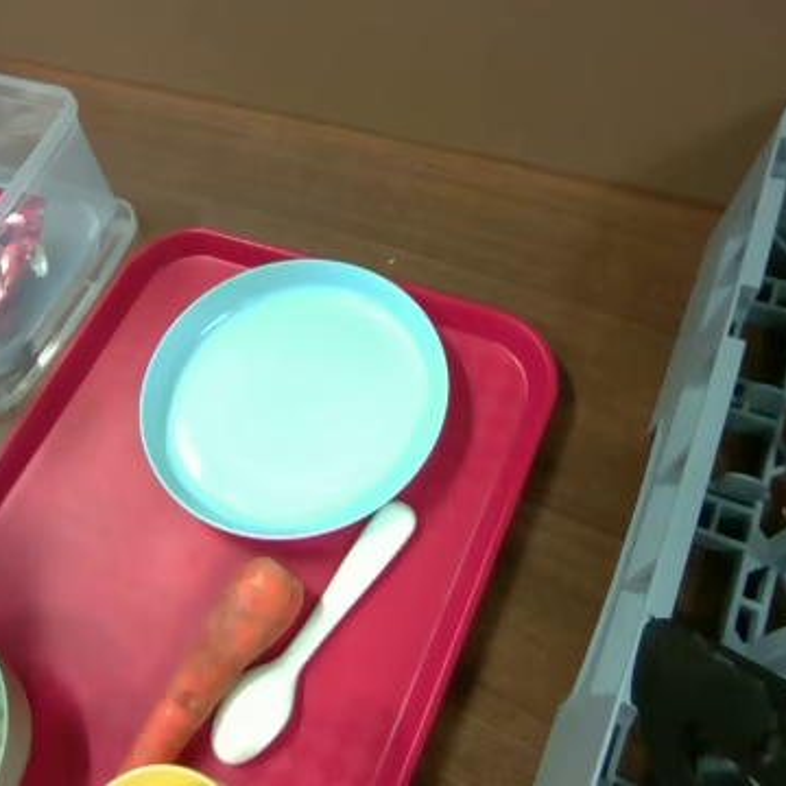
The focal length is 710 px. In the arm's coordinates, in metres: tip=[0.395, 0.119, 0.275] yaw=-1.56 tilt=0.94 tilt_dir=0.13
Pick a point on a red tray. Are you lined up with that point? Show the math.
Red tray: at (75, 566)
Spot straight below the gripper: (390, 745)
Gap right in the picture ≈ -0.178 m
Gap up in the picture ≈ 0.093 m
Picture right, in the arm's axes = (cos(yaw), sin(yaw)) = (cos(-1.56), sin(-1.56)) = (0.011, -1.000)
Picture up, in the arm's axes = (-sin(yaw), cos(yaw)) = (1.000, 0.011)
Move = gap right × picture right + gap up × picture up = -0.178 × (0.011, -1.000) + 0.093 × (1.000, 0.011) = (0.091, 0.179) m
New position = tip + move = (0.395, 0.119) + (0.091, 0.179) = (0.486, 0.298) m
Distance to move = √(0.091² + 0.179²) = 0.201 m
Lined up (within 0.02 m)? 0.201 ≥ 0.02, so no
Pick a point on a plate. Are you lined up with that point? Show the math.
Plate: at (293, 389)
Spot straight below the gripper: (390, 745)
Gap right in the picture ≈ -0.049 m
Gap up in the picture ≈ 0.196 m
Picture right, in the arm's axes = (cos(yaw), sin(yaw)) = (cos(-1.56), sin(-1.56)) = (0.011, -1.000)
Picture up, in the arm's axes = (-sin(yaw), cos(yaw)) = (1.000, 0.011)
Move = gap right × picture right + gap up × picture up = -0.049 × (0.011, -1.000) + 0.196 × (1.000, 0.011) = (0.195, 0.051) m
New position = tip + move = (0.395, 0.119) + (0.195, 0.051) = (0.590, 0.170) m
Distance to move = √(0.195² + 0.051²) = 0.202 m
Lined up (within 0.02 m)? 0.202 ≥ 0.02, so no
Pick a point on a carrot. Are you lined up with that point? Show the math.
Carrot: at (258, 603)
Spot straight below the gripper: (390, 745)
Gap right in the picture ≈ -0.058 m
Gap up in the picture ≈ 0.061 m
Picture right, in the arm's axes = (cos(yaw), sin(yaw)) = (cos(-1.56), sin(-1.56)) = (0.011, -1.000)
Picture up, in the arm's axes = (-sin(yaw), cos(yaw)) = (1.000, 0.011)
Move = gap right × picture right + gap up × picture up = -0.058 × (0.011, -1.000) + 0.061 × (1.000, 0.011) = (0.060, 0.059) m
New position = tip + move = (0.395, 0.119) + (0.060, 0.059) = (0.455, 0.178) m
Distance to move = √(0.060² + 0.059²) = 0.084 m
Lined up (within 0.02 m)? 0.084 ≥ 0.02, so no
